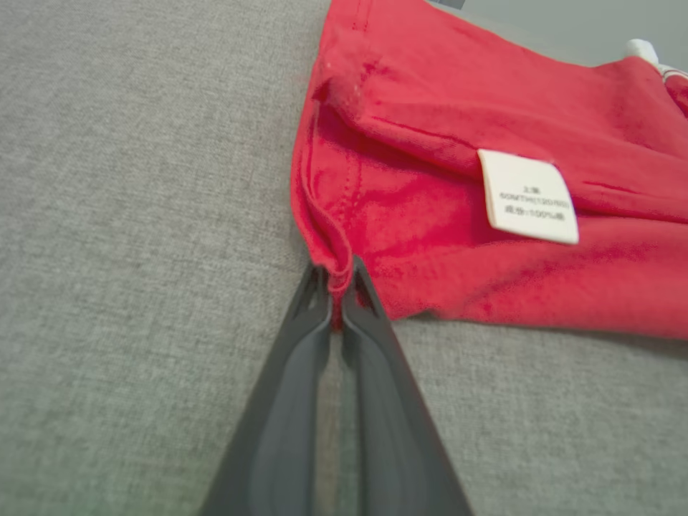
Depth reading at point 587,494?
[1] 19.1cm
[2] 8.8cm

[2] 8.8cm

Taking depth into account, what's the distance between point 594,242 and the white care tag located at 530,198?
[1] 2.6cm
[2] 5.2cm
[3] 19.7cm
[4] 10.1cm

[1] 2.6cm

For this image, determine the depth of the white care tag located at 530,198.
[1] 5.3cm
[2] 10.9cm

[2] 10.9cm

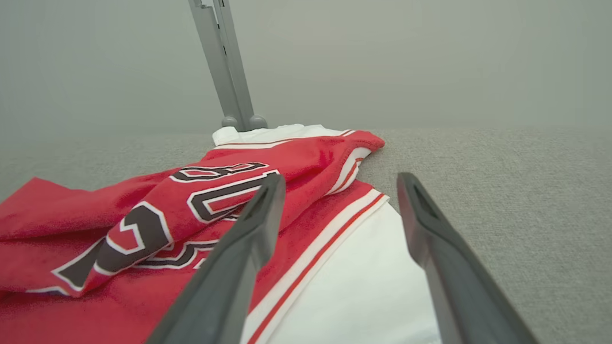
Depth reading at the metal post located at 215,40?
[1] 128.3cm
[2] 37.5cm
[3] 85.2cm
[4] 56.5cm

[4] 56.5cm

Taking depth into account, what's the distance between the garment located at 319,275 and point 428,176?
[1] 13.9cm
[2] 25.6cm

[1] 13.9cm

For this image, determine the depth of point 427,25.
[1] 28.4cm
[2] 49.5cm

[2] 49.5cm

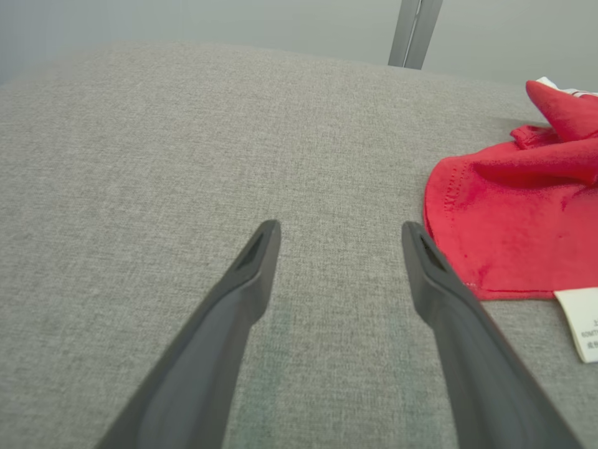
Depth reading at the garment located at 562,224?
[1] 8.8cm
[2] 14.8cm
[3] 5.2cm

[2] 14.8cm

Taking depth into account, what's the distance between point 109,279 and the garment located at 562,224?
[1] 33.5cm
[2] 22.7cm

[2] 22.7cm

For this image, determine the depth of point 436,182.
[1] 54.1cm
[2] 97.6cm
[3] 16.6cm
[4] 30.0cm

[3] 16.6cm

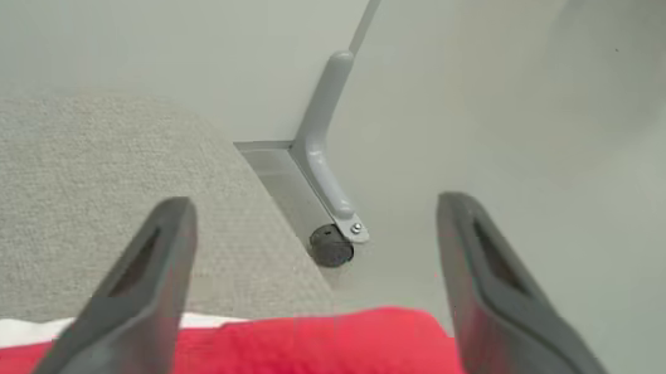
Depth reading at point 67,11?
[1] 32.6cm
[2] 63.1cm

[2] 63.1cm

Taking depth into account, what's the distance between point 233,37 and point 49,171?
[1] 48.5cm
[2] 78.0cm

[1] 48.5cm

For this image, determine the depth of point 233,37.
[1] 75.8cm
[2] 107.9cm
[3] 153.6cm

[1] 75.8cm

